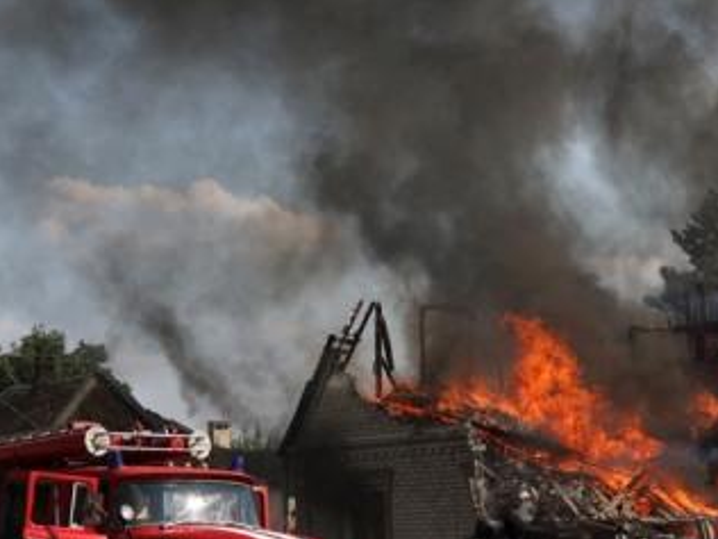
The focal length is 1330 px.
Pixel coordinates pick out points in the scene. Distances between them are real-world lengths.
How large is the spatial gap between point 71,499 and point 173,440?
1.24 meters

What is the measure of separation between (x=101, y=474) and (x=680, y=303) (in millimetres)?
16627

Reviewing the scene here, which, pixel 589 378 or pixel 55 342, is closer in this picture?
pixel 589 378

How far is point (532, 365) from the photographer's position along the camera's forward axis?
2269 cm

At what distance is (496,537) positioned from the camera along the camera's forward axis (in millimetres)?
12067

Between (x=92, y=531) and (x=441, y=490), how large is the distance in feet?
32.4

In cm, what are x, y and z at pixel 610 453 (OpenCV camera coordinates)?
(385, 284, 2052)

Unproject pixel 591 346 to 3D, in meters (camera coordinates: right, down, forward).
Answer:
(4.02, 1.35, 23.13)

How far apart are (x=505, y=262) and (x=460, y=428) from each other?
5795 millimetres

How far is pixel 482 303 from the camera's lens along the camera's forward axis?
80.1ft

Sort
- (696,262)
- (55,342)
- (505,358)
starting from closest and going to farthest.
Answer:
(505,358) < (696,262) < (55,342)

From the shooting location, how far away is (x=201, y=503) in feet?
36.6

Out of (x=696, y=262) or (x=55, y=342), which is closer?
(x=696, y=262)

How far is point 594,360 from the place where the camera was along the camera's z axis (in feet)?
75.0

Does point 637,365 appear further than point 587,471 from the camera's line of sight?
Yes

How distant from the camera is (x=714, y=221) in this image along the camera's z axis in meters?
28.8

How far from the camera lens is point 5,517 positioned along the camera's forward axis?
36.7 ft

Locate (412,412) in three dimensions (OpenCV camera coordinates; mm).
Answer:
(827, 2236, 20697)

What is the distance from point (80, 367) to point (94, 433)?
4464 centimetres

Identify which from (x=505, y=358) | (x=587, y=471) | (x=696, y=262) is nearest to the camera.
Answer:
(x=587, y=471)

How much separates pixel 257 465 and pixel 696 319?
8497mm

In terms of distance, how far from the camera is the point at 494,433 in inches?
789

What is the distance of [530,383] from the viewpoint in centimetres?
2239
